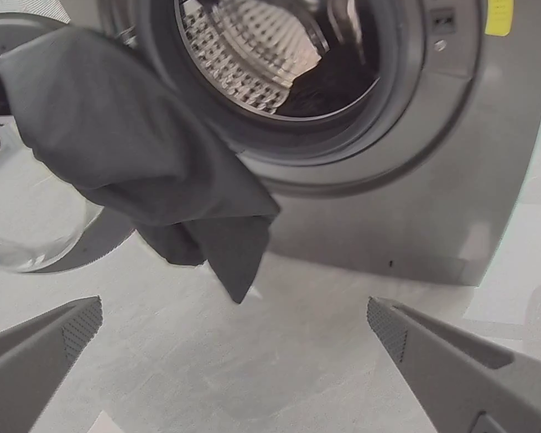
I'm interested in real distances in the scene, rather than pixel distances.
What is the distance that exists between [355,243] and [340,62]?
315 mm

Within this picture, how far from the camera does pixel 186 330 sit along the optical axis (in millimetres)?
624

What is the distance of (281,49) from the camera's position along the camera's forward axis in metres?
0.523

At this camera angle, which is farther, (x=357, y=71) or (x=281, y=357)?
(x=281, y=357)

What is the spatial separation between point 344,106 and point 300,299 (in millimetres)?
387

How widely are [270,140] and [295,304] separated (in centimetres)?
34.7

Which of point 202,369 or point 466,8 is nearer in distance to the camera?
point 466,8

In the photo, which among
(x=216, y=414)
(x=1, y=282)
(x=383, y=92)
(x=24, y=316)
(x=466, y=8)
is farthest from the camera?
(x=1, y=282)

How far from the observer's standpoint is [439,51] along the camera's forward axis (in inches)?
8.28

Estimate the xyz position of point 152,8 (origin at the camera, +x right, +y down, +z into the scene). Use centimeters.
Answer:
(-14.0, -25.2, 27.2)

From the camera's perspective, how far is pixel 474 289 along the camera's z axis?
1.595 ft

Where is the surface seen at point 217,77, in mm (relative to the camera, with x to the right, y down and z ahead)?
(-84, -229, 431)

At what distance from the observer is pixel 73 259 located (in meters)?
0.450

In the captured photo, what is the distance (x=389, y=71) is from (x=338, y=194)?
20.0 centimetres

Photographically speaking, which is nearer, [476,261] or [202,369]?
[476,261]

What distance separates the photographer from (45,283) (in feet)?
2.815

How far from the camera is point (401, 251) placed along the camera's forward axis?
0.466 m

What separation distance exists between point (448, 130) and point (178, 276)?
0.667 meters

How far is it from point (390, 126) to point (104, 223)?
45.7 centimetres

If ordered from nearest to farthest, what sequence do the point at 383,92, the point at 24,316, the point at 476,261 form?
the point at 383,92
the point at 476,261
the point at 24,316

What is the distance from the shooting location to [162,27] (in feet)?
1.025

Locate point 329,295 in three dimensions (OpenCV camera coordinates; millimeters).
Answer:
(120, 158, 584)

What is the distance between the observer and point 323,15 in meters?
0.450
